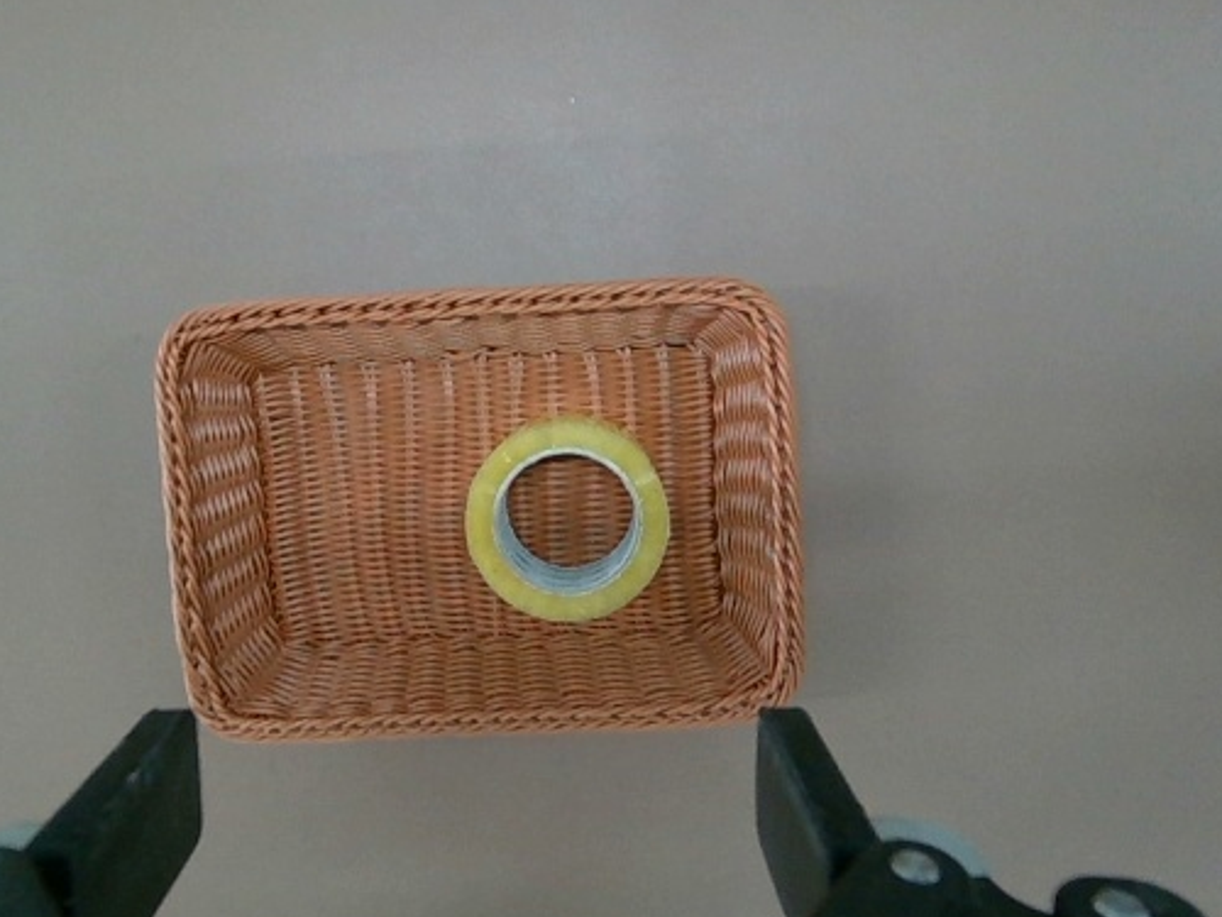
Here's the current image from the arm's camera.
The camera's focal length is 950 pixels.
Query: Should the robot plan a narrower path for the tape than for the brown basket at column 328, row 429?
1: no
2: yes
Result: 2: yes
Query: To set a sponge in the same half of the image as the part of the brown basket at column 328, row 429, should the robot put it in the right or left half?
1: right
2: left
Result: 2: left
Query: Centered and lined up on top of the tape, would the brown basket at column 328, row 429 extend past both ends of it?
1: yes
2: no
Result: 1: yes
